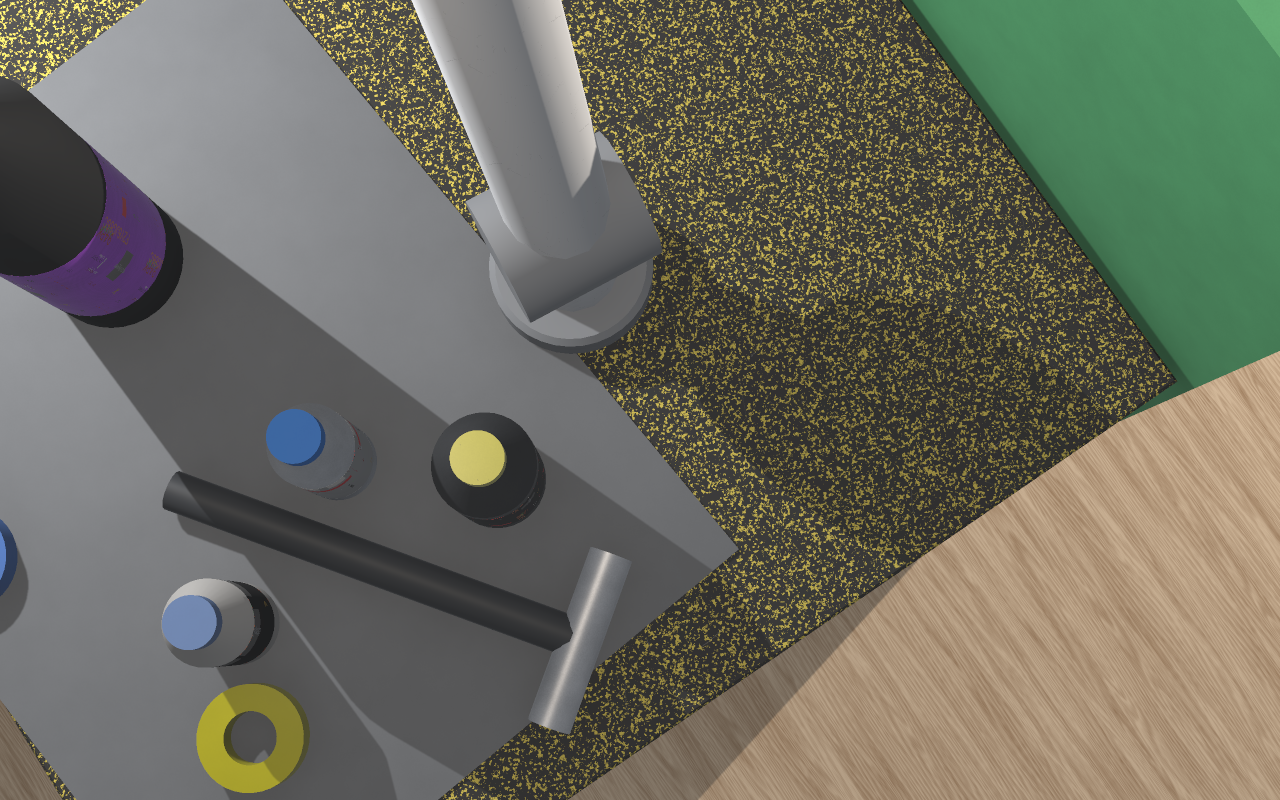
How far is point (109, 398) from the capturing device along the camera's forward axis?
105.6cm

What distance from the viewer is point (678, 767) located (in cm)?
167.6

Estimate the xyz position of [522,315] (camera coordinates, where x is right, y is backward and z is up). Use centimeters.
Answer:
(-7.2, -102.7, 5.2)

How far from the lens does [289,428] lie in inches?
36.01

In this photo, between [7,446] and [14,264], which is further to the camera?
[7,446]

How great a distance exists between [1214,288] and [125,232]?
61.6 cm

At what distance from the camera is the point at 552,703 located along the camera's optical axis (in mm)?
1004

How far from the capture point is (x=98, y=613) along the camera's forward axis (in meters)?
1.038

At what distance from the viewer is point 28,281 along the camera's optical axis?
0.921 meters

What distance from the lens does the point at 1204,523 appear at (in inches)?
67.30

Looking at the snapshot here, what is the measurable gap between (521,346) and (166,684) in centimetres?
30.1

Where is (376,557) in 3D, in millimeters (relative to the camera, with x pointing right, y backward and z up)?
(-159, -1018, -95)

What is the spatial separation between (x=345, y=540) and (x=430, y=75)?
0.305m

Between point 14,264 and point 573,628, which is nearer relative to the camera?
point 14,264

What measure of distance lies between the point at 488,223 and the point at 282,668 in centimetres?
32.1

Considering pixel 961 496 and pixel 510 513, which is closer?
pixel 510 513

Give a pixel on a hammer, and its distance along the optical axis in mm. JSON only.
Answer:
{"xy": [433, 586], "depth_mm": 1014}

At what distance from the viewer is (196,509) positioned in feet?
3.354
